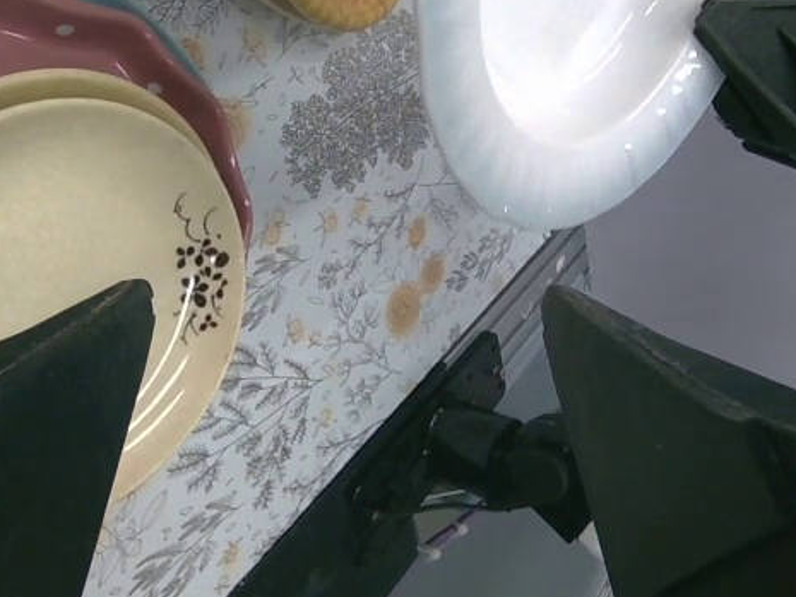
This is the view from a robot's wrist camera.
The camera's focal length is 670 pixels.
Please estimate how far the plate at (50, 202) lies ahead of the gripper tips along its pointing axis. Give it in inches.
2.7

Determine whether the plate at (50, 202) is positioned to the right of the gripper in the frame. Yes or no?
No

